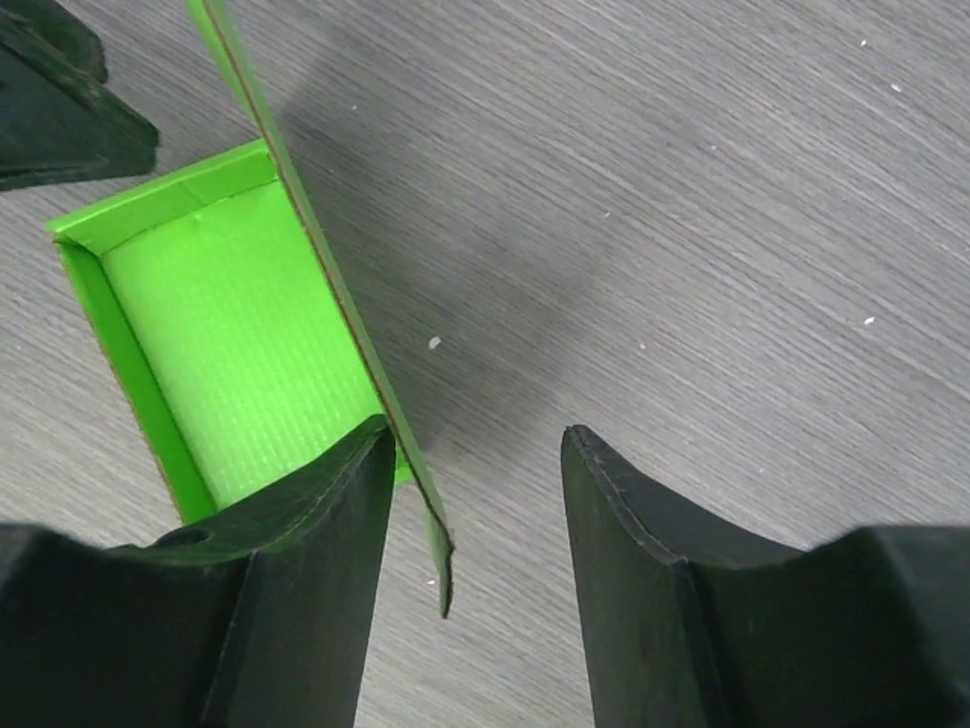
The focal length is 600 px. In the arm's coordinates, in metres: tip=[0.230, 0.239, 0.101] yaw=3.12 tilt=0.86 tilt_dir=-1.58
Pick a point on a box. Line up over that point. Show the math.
Box: pixel (203, 272)
Spot straight below the gripper: (483, 406)
Error right in the picture ≈ -0.107 m
Error up in the picture ≈ 0.052 m
Picture right, in the arm's axes = (cos(yaw), sin(yaw)) = (cos(3.12), sin(3.12)) = (-1.000, 0.022)
Picture up, in the arm's axes = (-sin(yaw), cos(yaw)) = (-0.022, -1.000)
Move = error right × picture right + error up × picture up = -0.107 × (-1.000, 0.022) + 0.052 × (-0.022, -1.000) = (0.106, -0.054) m
Goal = tip + move = (0.230, 0.239) + (0.106, -0.054) = (0.336, 0.185) m
Length of the move = √(0.106² + (-0.054)²) = 0.119 m
Lined up already (within 0.02 m)? 0.119 ≥ 0.02, so no
